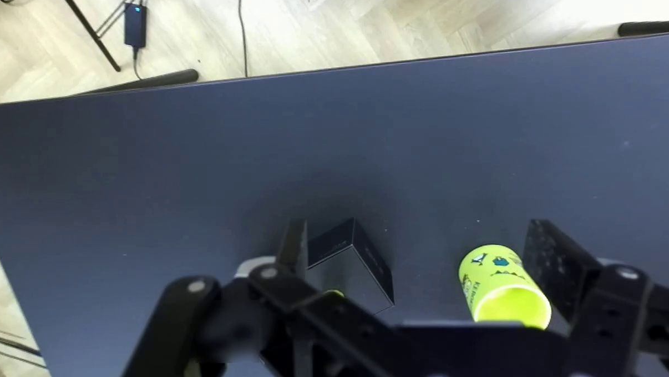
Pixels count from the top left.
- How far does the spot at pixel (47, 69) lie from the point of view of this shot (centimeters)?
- The camera is 142.2 cm from the spot at pixel (47, 69).
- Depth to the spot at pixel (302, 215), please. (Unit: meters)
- Roughly 0.552 m from the viewpoint.
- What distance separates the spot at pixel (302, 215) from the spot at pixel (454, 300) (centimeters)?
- About 25.1 cm.
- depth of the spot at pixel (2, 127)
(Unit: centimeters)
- The camera is 54.1 cm from the spot at pixel (2, 127).
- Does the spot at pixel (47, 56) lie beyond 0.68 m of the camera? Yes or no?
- Yes
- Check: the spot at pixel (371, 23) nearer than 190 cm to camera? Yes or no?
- Yes
